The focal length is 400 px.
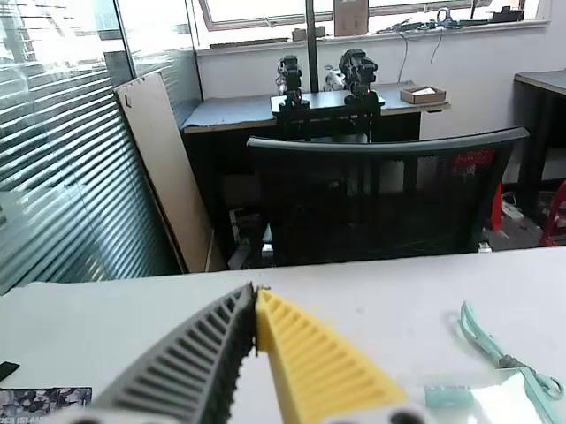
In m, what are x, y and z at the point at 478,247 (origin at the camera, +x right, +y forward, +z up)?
(0.396, 0.813, -0.074)

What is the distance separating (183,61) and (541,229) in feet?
5.864

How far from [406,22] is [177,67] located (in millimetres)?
1056

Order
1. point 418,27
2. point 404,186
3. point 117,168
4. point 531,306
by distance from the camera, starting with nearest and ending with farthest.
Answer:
point 531,306, point 404,186, point 117,168, point 418,27

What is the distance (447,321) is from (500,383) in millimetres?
104

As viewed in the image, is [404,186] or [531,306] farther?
[404,186]

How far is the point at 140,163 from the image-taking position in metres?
1.143

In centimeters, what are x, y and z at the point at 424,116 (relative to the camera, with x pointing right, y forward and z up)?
(69.6, 195.7, 46.5)

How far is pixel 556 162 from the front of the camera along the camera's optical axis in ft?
6.214

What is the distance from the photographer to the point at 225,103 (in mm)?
1929

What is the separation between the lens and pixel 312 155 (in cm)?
64.6

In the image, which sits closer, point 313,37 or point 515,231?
point 313,37

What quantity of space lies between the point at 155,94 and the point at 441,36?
4.258 ft

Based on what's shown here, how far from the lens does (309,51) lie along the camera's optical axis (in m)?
1.499

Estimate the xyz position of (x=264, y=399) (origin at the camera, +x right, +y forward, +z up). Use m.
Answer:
(-0.020, 0.451, -0.212)

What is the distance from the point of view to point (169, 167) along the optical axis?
1.303 meters

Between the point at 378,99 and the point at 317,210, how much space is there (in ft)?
2.175

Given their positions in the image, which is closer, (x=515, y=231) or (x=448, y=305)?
(x=448, y=305)

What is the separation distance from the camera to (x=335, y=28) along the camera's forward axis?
1.864 meters

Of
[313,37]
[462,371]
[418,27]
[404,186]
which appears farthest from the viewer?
[418,27]

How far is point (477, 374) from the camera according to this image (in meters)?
0.449

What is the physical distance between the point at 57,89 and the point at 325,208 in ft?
2.029

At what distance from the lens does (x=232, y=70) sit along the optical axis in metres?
1.978
